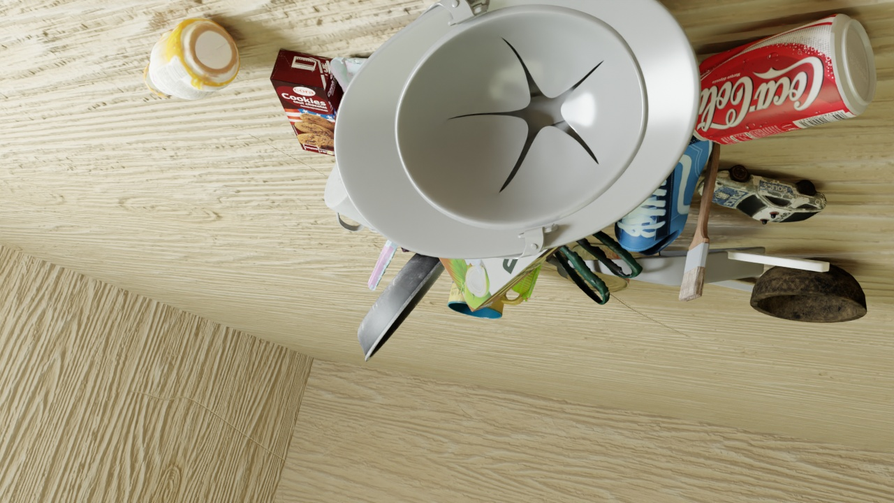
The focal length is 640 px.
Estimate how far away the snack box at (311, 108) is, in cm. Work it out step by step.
Edges: (306, 53), (306, 150)
Real size ≈ 9.7 cm
Apparent size = 150 - 53 = 97 px
Distance from the camera = focal length · real size / apparent size = 640 · 9.7 / 97 = 64.0 cm
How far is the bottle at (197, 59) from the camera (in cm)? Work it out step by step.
Edges: (144, 70), (239, 69)
Real size ≈ 8.6 cm
Apparent size = √((239 - 144)² + (70 - 69)²) = 95 px
Distance from the camera = focal length · real size / apparent size = 640 · 8.6 / 95 = 57.9 cm
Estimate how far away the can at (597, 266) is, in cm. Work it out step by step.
Edges: (574, 242), (620, 291)
Real size ≈ 9.4 cm
Apparent size = √((620 - 574)² + (291 - 242)²) = 67 px
Distance from the camera = focal length · real size / apparent size = 640 · 9.4 / 67 = 89.8 cm
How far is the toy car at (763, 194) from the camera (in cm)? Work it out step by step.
Edges: (715, 182), (825, 207)
Real size ≈ 10.7 cm
Apparent size = √((825 - 715)² + (207 - 182)²) = 113 px
Distance from the camera = focal length · real size / apparent size = 640 · 10.7 / 113 = 60.6 cm
